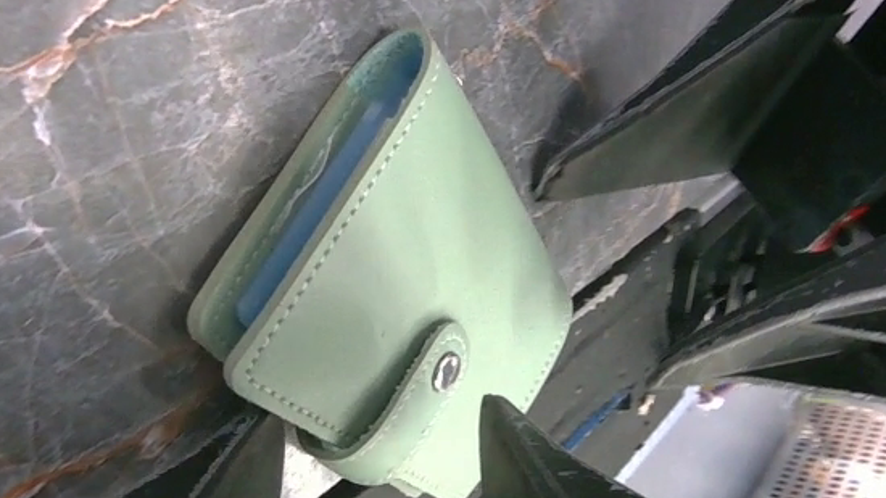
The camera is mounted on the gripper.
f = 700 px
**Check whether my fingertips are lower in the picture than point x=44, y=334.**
Yes.

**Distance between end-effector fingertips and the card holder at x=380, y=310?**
0.9 inches.

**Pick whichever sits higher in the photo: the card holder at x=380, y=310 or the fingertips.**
The card holder at x=380, y=310.

